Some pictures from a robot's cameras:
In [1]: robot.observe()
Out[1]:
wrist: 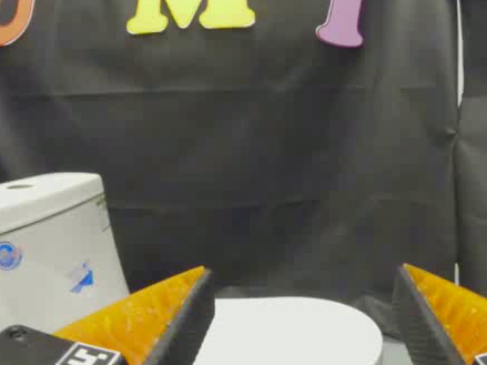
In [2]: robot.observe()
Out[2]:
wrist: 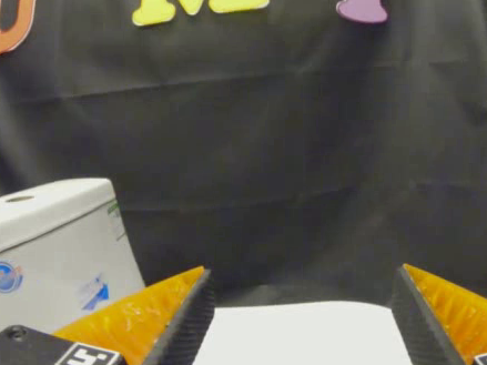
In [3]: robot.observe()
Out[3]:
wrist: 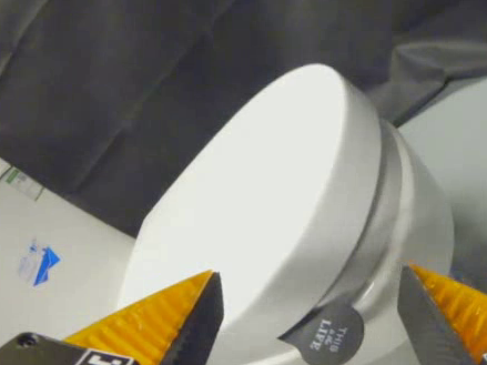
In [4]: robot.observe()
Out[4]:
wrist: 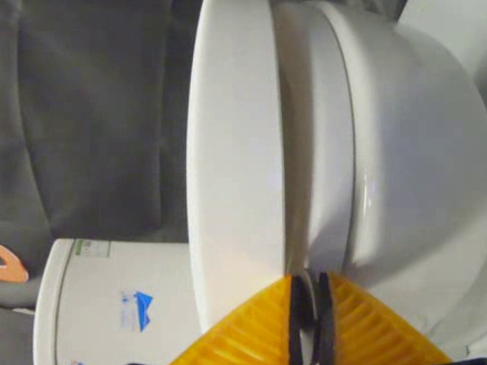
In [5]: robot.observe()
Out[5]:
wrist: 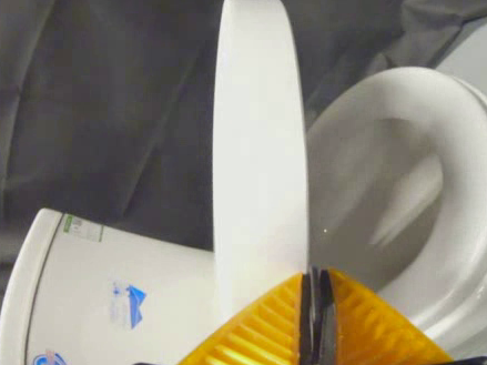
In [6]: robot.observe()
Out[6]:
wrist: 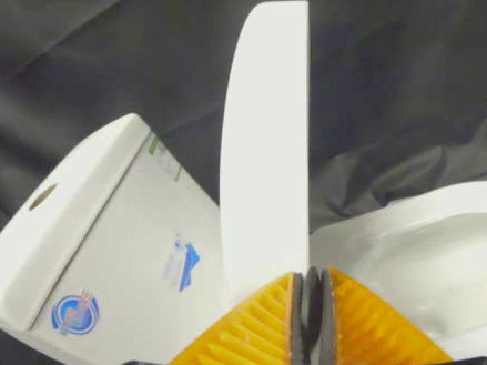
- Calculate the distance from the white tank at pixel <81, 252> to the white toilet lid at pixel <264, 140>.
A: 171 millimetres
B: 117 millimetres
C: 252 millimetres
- C
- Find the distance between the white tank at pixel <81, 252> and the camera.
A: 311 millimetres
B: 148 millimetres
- A
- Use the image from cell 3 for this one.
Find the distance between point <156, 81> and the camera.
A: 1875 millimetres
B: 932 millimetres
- B
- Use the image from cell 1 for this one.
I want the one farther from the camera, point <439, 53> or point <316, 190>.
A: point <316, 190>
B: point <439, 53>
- A
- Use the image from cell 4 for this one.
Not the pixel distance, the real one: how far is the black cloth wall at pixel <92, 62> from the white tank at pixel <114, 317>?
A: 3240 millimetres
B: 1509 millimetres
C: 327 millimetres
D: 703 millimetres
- D
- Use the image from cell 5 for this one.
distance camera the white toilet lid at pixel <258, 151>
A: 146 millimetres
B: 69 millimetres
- A
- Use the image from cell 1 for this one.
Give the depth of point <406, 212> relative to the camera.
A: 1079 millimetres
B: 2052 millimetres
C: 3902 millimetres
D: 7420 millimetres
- A
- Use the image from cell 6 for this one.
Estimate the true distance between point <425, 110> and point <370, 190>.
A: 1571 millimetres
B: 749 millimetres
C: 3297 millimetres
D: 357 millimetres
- D
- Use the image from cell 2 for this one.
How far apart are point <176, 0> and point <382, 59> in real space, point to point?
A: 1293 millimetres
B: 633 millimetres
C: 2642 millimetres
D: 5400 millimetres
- B
